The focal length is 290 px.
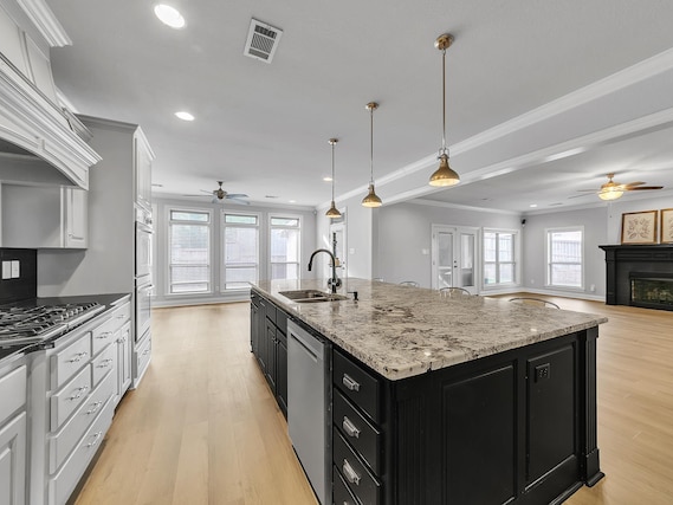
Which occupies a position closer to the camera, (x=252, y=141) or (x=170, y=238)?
(x=252, y=141)

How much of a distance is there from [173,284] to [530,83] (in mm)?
7947

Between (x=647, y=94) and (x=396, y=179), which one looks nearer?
(x=647, y=94)

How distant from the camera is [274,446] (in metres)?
2.02

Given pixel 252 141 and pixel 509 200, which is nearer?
pixel 252 141

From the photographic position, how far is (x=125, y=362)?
2.62m

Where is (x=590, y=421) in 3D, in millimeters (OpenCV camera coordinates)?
(1457, 967, 1603)

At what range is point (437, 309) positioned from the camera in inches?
77.1

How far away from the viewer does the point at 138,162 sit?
2916 mm

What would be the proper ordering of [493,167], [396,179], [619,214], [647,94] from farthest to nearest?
[619,214] → [396,179] → [493,167] → [647,94]

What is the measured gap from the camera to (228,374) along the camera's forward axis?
324 centimetres

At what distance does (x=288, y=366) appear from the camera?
2008 millimetres

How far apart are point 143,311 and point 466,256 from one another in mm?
7538

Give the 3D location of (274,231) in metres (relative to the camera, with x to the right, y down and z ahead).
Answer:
(-1.77, -0.62, 8.61)

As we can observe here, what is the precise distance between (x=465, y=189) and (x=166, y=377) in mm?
5889

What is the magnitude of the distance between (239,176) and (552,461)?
568 centimetres

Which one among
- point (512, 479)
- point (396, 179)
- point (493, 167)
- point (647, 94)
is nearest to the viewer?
point (512, 479)

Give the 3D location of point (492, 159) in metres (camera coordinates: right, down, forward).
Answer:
(1.88, -1.12, 3.41)

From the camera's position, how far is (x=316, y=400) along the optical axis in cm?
152

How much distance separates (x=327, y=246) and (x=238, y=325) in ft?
12.2

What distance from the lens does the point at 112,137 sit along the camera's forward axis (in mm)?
2695

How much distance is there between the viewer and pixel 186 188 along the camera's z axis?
6.65 m

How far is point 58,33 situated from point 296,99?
164 centimetres
